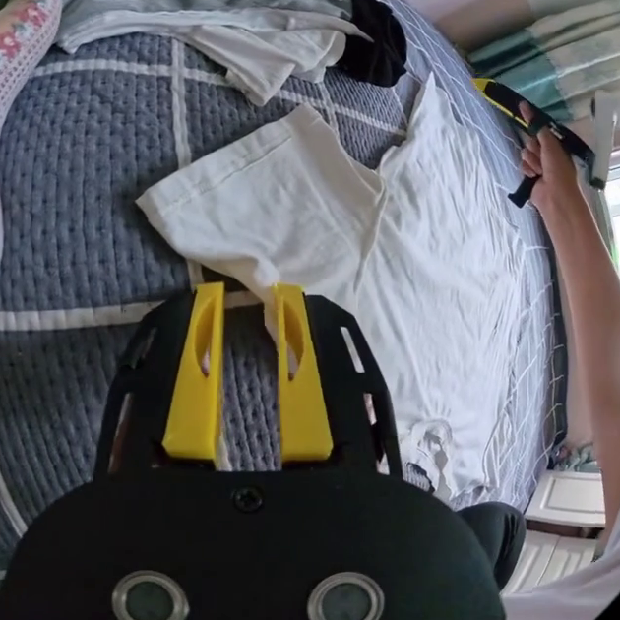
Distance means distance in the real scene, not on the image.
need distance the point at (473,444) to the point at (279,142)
About 25.7 in.
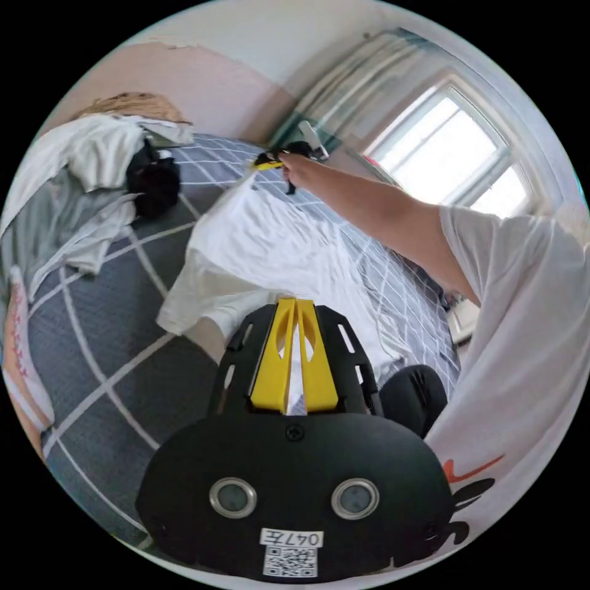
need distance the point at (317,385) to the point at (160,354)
About 10.4 in.
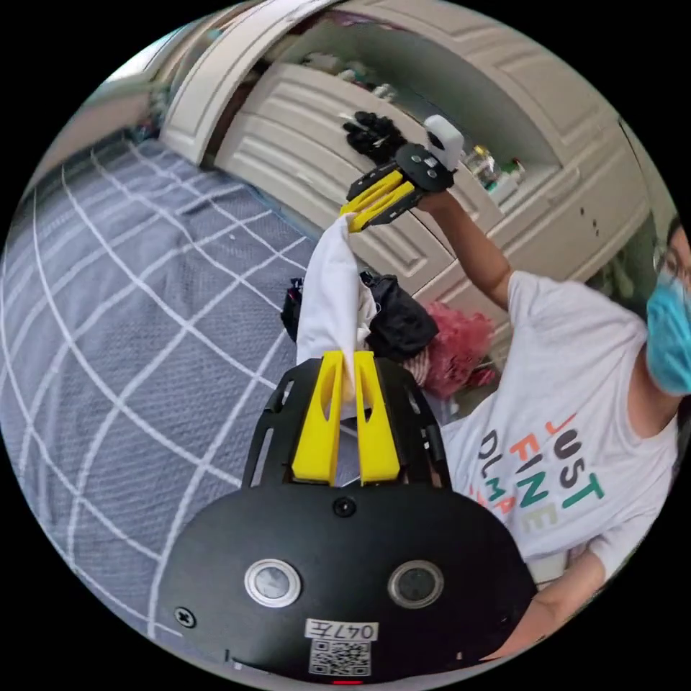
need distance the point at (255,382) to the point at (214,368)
About 3.2 in.
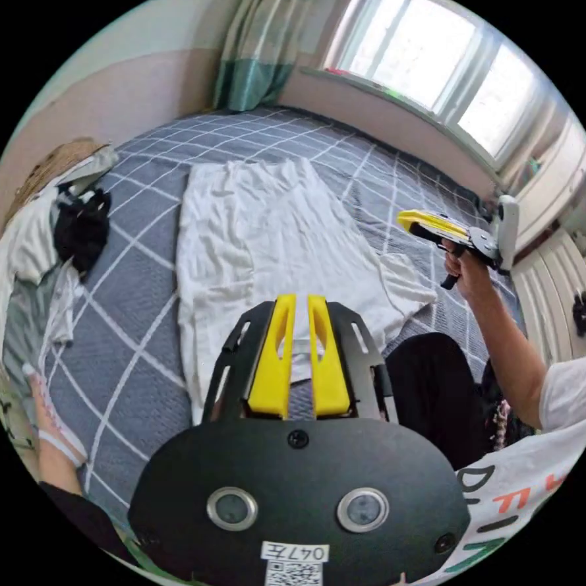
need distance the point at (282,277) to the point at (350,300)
About 6.4 in.
